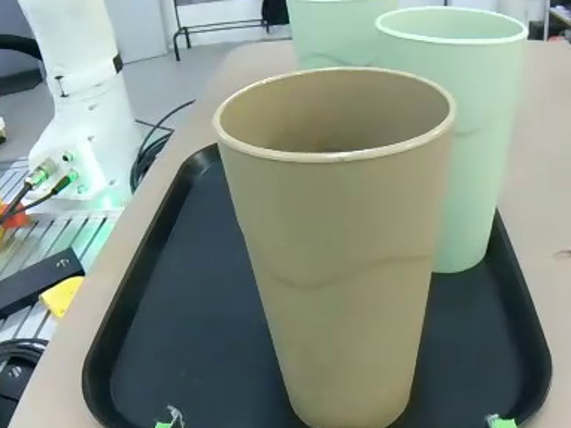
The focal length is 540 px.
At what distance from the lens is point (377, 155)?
155 mm

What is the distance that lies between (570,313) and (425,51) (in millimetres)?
184

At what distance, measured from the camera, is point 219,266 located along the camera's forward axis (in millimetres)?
377

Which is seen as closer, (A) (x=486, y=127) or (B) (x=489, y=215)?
(A) (x=486, y=127)

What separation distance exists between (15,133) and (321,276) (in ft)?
11.684

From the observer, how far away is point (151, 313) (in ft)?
1.122

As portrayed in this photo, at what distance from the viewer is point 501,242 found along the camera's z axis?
13.58 inches

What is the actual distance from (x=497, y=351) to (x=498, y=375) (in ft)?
0.060

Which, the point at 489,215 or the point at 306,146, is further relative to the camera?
the point at 489,215

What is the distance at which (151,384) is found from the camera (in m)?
0.291

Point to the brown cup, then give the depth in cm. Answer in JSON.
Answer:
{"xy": [343, 254], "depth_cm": 17.7}

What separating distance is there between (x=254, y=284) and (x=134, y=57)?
4128 millimetres

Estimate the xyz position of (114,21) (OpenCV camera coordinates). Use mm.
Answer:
(-1337, -1522, 3920)

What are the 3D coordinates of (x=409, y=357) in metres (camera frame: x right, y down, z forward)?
(0.054, 0.062, 0.227)

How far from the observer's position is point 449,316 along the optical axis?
1.016ft

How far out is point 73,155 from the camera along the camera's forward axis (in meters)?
0.739

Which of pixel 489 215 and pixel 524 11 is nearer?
pixel 489 215

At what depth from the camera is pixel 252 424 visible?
262 mm
